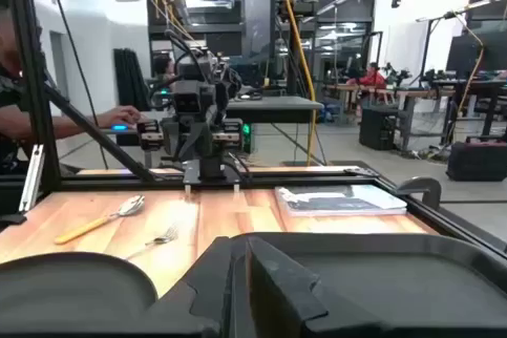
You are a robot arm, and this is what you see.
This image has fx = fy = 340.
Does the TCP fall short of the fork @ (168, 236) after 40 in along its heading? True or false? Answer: False
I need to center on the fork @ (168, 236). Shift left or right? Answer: left
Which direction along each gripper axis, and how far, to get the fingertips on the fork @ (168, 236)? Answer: 3.1 in left; 8.1 in down; 15.4 in forward
